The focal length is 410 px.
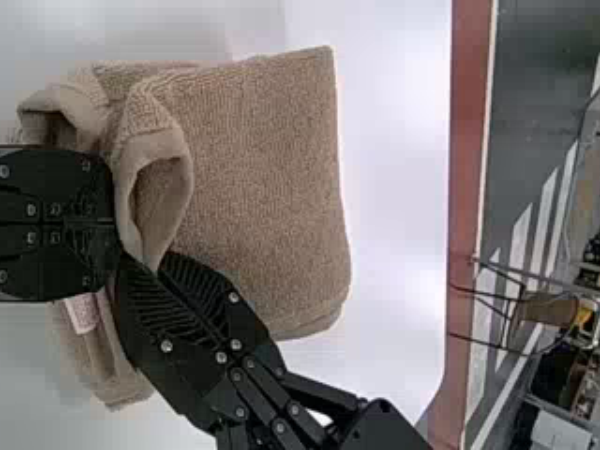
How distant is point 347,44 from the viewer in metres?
0.34

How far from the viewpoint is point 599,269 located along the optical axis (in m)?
7.62

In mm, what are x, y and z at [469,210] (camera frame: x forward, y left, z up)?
(3222, -1283, 108)

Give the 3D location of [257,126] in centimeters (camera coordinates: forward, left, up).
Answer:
(21.8, 2.3, 5.3)

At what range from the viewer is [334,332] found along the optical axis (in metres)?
0.44

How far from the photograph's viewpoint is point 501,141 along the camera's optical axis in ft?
11.09

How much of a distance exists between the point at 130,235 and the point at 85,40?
100 mm

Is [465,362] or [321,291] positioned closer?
[321,291]

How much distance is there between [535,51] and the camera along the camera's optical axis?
11.463 ft

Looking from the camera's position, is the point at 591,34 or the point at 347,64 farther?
the point at 591,34

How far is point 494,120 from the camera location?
313.1cm

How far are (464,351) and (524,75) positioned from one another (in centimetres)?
249.1

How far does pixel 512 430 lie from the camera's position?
7.18m

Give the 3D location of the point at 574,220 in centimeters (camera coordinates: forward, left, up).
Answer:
(658.0, -418.0, 7.3)

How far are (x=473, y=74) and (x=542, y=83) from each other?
1582 mm

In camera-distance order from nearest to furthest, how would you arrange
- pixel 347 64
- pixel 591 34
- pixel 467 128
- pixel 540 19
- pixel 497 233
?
1. pixel 347 64
2. pixel 467 128
3. pixel 540 19
4. pixel 497 233
5. pixel 591 34

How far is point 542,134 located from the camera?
166.21 inches

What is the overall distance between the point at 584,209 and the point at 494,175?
184.04 inches

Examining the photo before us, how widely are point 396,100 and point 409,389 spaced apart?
46.3 centimetres

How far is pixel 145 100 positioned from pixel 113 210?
0.05 m

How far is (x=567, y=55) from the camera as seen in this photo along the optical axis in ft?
13.98

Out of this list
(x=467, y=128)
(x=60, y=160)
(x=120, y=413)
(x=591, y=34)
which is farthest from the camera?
(x=591, y=34)

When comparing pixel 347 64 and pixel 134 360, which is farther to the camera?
pixel 347 64
